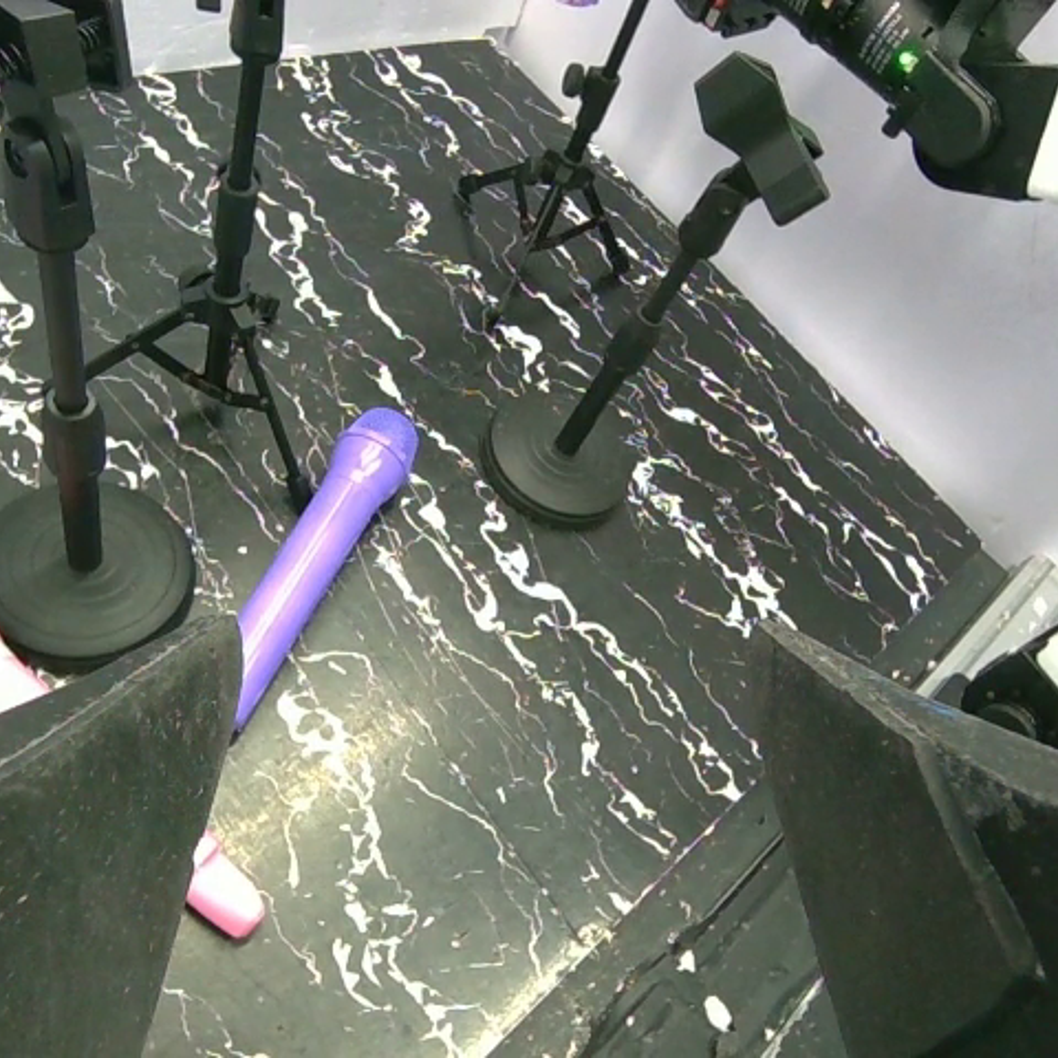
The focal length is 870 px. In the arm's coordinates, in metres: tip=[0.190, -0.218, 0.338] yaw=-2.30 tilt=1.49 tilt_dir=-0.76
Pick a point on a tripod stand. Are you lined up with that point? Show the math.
Tripod stand: at (219, 298)
Spot straight below the gripper: (253, 949)
Gap right in the image ≈ -0.082 m
Gap up in the image ≈ 0.300 m
Image right, in the arm's axes = (cos(yaw), sin(yaw)) = (cos(-2.30), sin(-2.30)) = (-0.666, -0.746)
Image up, in the arm's axes = (-sin(yaw), cos(yaw)) = (0.746, -0.666)
Move = gap right × image right + gap up × image up = -0.082 × (-0.666, -0.746) + 0.300 × (0.746, -0.666) = (0.278, -0.139) m
Goal = tip + move = (0.190, -0.218) + (0.278, -0.139) = (0.468, -0.357) m
Distance to move = √(0.278² + (-0.139)²) = 0.311 m
Lined up (within 0.02 m)? 0.311 ≥ 0.02, so no
